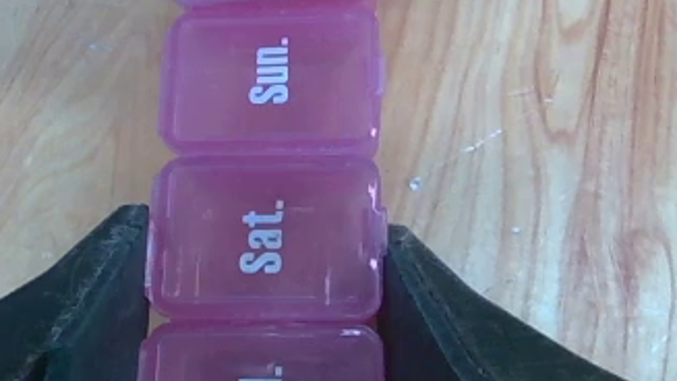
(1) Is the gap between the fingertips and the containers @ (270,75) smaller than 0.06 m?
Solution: yes
